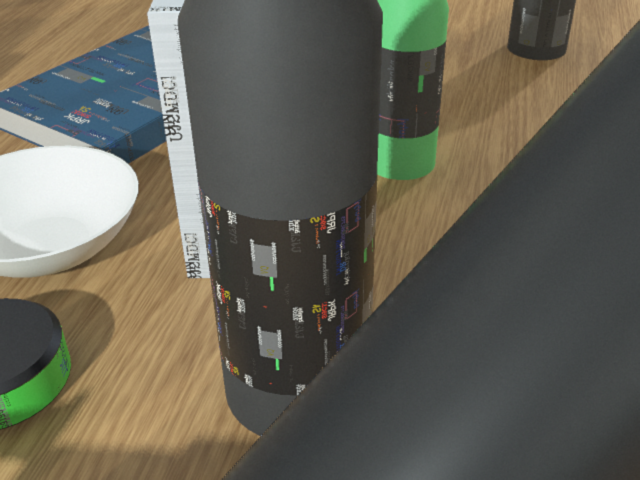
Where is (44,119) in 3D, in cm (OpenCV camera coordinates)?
(-24.6, -10.8, 69.1)

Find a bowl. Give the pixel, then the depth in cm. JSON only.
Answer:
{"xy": [60, 207], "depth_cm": 61.8}

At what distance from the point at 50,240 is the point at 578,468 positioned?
0.521 metres

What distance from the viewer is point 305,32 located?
0.297 m

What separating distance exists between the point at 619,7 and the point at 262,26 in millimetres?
801

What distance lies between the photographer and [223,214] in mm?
354

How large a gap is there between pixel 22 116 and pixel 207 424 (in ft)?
1.273

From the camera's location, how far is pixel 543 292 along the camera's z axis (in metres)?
0.134

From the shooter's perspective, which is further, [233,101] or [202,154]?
[202,154]

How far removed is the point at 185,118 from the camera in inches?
18.74

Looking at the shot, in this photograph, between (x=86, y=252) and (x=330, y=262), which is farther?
(x=86, y=252)

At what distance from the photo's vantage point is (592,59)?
841 millimetres

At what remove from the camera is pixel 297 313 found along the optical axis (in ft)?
1.239

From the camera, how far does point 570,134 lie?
151 millimetres

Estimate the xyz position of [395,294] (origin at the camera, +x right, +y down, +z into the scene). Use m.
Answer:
(0.016, 0.011, 0.160)

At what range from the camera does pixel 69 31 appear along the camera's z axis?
3.033 ft

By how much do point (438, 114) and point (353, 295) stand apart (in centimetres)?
29.1
